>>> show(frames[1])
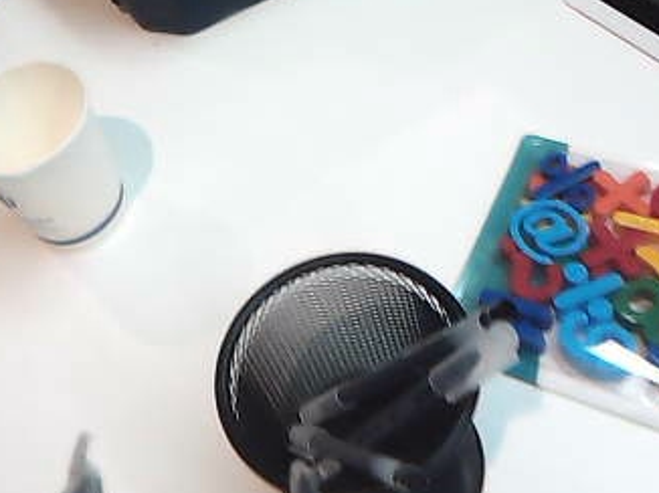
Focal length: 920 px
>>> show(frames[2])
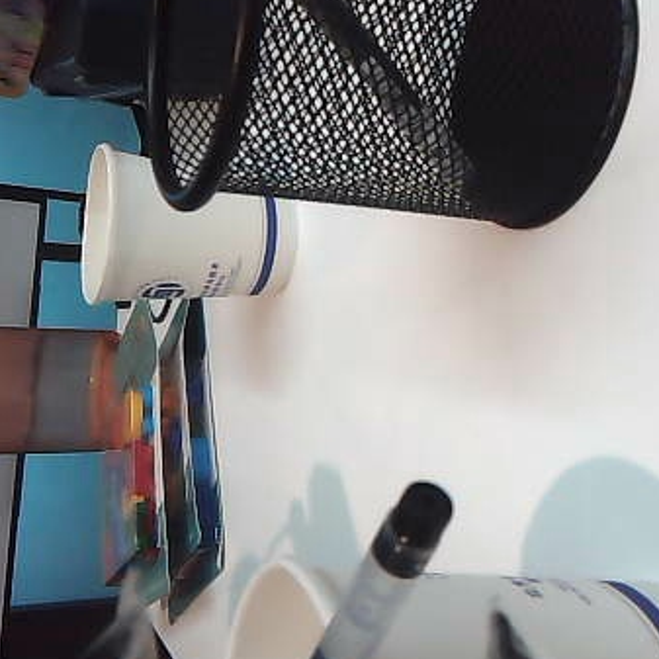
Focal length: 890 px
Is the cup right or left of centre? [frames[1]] left
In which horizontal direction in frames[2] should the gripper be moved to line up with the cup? left
